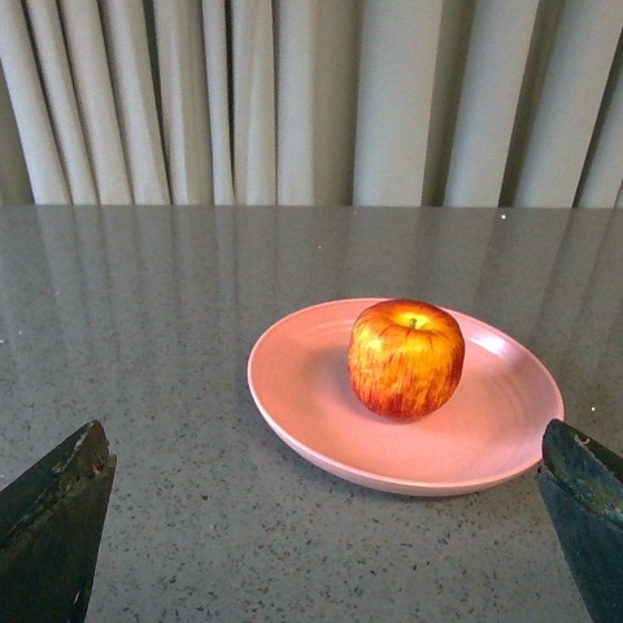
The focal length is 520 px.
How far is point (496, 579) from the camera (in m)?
0.236
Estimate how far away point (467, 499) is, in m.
0.277
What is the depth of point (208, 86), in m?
0.643
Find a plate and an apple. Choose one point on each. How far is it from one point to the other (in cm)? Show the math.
Plate: at (479, 440), depth ≈ 31.0 cm
Apple: at (406, 351), depth ≈ 29.0 cm
Offset in the image plane ≈ 7.4 cm
Depth offset = 31.0 − 29.0 = 2.0 cm
Distance = √(offset in the image plane² + depth offset²) = √(7.4² + 2.0²) = 7.7 cm
